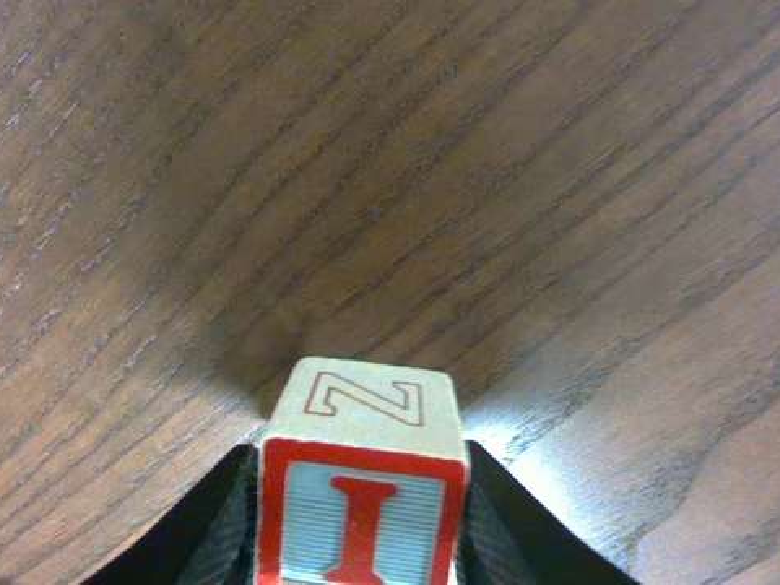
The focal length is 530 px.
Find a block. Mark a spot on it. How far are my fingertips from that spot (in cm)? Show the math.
Where the fingertips would meet: pixel (348, 483), depth ~ 9.5 cm
Block: pixel (363, 478), depth ~ 7.7 cm
Forward = object depth - fingertip depth = 7.7 - 9.5 = -1.8 cm
Right of the fingertips ~ 0.2 cm
Down from the fingertips ~ -0.7 cm
Distance = sqrt(forward**2 + right**2 + down**2) = sqrt((-1.8)**2 + 0.2**2 + (-0.7)**2) = 1.9 cm
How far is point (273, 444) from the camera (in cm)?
7.7
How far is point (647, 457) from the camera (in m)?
0.104
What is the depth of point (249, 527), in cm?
8.2
